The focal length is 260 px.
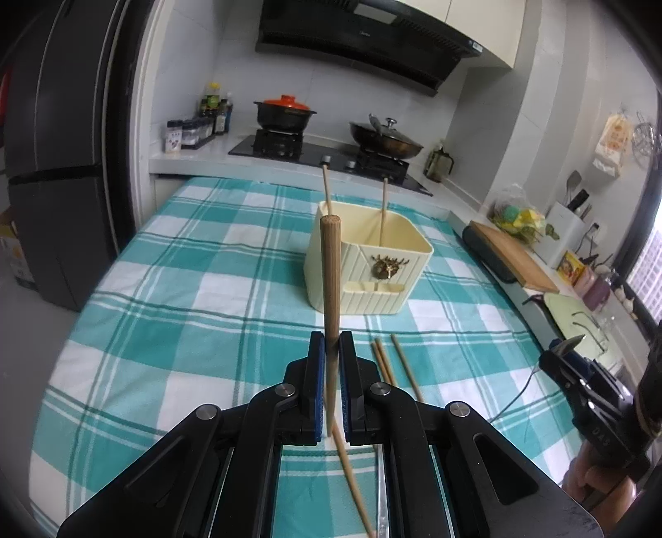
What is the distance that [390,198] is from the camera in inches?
30.75

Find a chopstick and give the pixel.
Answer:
[332,282]

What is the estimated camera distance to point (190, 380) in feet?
0.77

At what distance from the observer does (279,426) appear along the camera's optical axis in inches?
2.40

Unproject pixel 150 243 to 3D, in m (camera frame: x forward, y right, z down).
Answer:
(0.388, -0.331, -0.057)

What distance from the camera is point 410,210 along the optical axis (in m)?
0.80

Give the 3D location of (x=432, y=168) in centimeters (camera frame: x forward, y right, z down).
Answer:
(118.2, 54.3, -55.2)

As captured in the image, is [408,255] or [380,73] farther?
[380,73]

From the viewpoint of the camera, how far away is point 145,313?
279mm

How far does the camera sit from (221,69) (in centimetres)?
84.4

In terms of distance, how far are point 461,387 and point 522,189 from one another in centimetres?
95.3

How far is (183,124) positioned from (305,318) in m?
0.77

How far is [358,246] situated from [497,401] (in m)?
0.33

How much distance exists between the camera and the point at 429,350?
1.188ft

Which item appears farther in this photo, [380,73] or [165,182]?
[380,73]

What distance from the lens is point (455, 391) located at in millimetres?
307

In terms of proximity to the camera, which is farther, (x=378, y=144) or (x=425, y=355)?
(x=378, y=144)

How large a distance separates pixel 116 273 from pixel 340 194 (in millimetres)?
632
